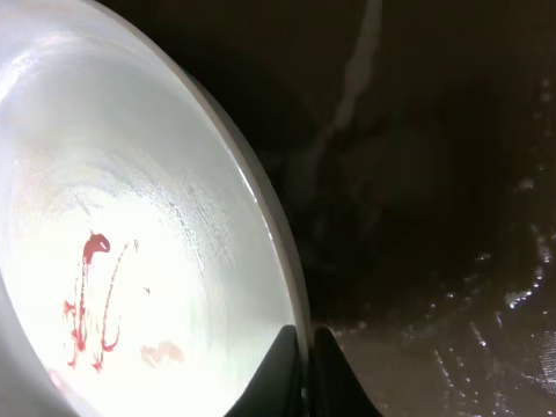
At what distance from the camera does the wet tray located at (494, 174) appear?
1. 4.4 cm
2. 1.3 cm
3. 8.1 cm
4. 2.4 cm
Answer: 3
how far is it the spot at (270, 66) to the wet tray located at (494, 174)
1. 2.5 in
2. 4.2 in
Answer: 1
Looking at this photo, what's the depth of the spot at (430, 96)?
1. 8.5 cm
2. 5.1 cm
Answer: 1
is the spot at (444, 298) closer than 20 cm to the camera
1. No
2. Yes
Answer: 2
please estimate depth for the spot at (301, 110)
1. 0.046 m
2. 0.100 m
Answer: 2
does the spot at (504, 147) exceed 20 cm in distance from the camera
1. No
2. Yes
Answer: 1
